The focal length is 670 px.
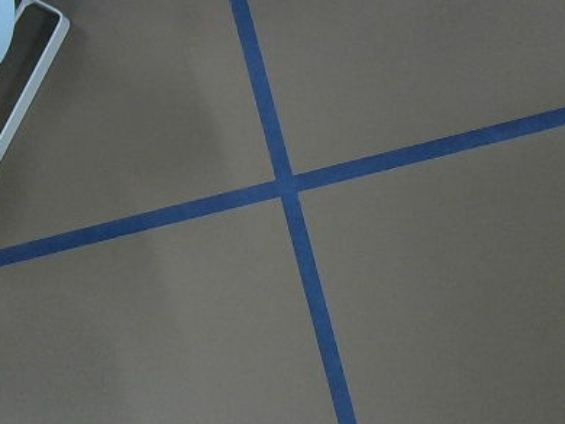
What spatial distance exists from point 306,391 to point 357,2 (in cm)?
22.5

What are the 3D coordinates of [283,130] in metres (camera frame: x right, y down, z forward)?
(0.000, -0.047, 0.388)

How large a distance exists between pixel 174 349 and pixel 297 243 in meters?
0.093

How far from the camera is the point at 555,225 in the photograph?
388 mm

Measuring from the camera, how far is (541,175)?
388mm

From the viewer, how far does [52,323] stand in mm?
387

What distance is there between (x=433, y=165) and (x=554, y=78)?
3.27 inches

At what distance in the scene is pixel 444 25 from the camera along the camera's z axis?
1.274 ft

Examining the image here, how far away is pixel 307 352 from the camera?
0.387 m

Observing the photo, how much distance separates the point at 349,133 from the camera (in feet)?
1.272

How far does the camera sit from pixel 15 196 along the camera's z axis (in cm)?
38.7

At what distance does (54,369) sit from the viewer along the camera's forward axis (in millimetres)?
386

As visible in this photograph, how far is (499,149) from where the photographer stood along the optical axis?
1.274ft

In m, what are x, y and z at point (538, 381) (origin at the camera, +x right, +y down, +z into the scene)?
(0.141, 0.094, 0.387)

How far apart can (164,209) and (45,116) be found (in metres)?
0.090

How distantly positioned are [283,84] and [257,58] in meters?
0.022

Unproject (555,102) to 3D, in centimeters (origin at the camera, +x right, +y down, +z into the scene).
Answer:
(15.3, -6.2, 38.8)

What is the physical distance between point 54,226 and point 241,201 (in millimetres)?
110
